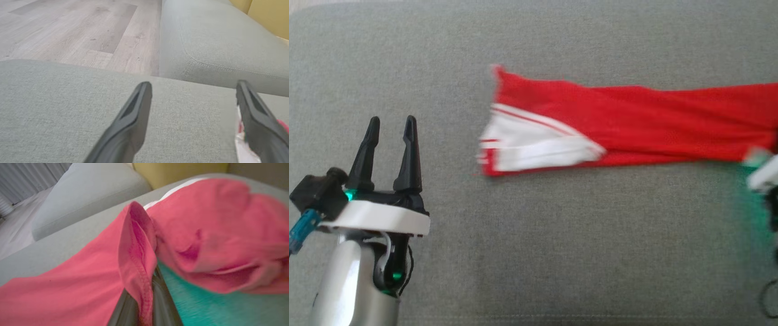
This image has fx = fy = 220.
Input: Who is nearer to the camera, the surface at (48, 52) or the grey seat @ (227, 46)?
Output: the grey seat @ (227, 46)
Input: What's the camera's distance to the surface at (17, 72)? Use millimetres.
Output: 378 millimetres
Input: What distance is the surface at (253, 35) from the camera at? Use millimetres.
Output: 806 millimetres
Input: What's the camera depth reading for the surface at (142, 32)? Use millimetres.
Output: 1641 millimetres
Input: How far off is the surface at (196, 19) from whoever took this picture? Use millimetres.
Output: 882 millimetres
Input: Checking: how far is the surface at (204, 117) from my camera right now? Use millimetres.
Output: 315 millimetres
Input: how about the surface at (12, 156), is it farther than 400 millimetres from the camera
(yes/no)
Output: no
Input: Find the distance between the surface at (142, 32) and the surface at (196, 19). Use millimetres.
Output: 800 millimetres
